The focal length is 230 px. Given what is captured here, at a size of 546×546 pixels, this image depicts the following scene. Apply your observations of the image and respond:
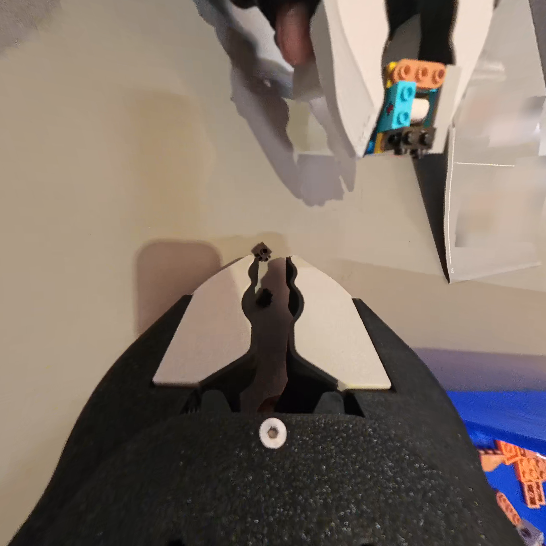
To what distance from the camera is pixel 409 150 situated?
94 mm

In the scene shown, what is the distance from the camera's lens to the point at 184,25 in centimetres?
17.4

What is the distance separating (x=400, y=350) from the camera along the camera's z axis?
7.4 centimetres

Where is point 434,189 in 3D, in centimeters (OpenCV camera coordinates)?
(15.0, -7.7, 21.3)

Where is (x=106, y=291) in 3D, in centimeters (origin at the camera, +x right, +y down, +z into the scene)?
(-9.3, 1.1, 12.8)

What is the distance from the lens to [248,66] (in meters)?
0.182

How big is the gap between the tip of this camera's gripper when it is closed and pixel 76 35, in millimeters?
195

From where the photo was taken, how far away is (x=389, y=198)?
197 millimetres

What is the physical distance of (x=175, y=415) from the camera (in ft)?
0.184

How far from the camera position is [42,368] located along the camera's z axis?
0.114 m

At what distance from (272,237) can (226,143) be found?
0.249ft

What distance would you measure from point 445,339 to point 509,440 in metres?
0.125

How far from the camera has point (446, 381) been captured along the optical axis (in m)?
0.175

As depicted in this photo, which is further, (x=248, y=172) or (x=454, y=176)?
(x=454, y=176)

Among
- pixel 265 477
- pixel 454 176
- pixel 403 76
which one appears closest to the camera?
pixel 265 477

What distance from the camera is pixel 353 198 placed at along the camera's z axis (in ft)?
0.611

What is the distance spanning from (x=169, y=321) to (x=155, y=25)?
0.220 m

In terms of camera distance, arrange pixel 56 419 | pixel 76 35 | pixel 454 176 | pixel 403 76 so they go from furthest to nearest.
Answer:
1. pixel 454 176
2. pixel 76 35
3. pixel 56 419
4. pixel 403 76

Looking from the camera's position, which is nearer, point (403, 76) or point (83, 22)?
point (403, 76)

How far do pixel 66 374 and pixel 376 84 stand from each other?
0.195m

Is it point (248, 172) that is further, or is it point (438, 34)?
point (248, 172)

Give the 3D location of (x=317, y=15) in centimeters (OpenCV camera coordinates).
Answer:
(1.7, -9.7, 8.7)

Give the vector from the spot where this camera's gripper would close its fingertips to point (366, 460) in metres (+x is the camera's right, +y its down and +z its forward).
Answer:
(0.019, 0.046, -0.098)

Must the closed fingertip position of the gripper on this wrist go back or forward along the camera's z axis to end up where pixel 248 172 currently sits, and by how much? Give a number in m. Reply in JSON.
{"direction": "forward", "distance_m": 0.021}

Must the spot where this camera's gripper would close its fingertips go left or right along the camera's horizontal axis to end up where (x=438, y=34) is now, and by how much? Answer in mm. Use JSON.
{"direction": "right", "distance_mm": 74}

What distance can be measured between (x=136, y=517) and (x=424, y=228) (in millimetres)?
238

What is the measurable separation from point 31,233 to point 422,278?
26.3cm
